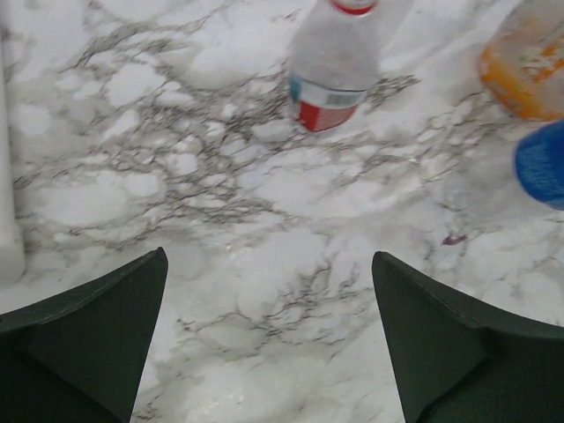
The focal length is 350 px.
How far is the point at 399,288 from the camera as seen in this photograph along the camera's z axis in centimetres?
11.6

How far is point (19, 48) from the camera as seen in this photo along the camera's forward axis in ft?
1.105

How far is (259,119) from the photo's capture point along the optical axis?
345 millimetres

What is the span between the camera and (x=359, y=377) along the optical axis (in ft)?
1.035

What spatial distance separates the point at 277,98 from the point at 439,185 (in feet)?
0.613

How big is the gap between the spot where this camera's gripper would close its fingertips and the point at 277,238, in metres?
0.180

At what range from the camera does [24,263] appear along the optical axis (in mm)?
301

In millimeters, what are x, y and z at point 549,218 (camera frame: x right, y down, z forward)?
(273, 3, 353)

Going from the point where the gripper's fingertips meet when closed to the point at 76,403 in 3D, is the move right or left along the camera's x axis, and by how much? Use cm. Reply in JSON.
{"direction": "left", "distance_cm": 4.5}

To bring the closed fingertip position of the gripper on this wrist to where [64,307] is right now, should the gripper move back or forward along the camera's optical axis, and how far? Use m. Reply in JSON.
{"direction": "back", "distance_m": 0.063}

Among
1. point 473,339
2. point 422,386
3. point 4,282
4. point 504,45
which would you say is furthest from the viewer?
point 504,45

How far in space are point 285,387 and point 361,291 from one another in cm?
11.2

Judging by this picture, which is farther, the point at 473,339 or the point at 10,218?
the point at 10,218

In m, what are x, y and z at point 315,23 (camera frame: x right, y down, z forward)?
(0.019, -0.121, 0.216)

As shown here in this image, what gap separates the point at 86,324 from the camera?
0.089 metres

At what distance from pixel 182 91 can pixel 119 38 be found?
0.283ft

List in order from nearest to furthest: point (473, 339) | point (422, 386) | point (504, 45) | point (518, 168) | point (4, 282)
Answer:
point (473, 339)
point (422, 386)
point (518, 168)
point (4, 282)
point (504, 45)

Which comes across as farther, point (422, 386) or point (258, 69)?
point (258, 69)

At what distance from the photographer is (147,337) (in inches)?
5.10

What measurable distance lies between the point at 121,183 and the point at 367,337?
273 millimetres

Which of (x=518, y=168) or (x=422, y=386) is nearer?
(x=422, y=386)

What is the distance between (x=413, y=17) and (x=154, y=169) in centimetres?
32.2

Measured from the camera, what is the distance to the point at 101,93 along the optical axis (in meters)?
0.337

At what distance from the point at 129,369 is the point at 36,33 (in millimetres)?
380

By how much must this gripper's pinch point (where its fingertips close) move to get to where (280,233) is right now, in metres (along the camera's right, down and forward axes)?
(0.003, -0.002, 0.180)

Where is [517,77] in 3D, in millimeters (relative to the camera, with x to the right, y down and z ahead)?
(225, -133, 330)

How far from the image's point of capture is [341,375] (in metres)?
0.315
